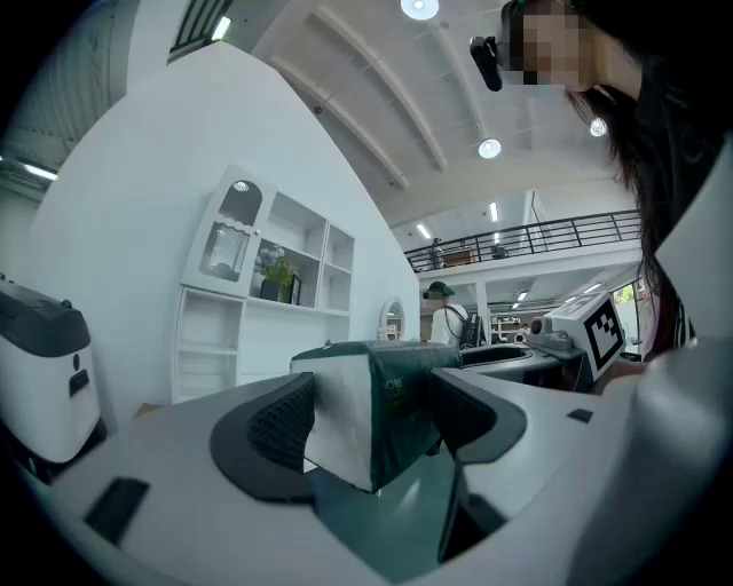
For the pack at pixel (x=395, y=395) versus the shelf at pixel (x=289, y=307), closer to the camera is the pack.
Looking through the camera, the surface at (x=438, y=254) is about 493.7 cm away.
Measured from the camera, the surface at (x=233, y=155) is 82.4 cm away.
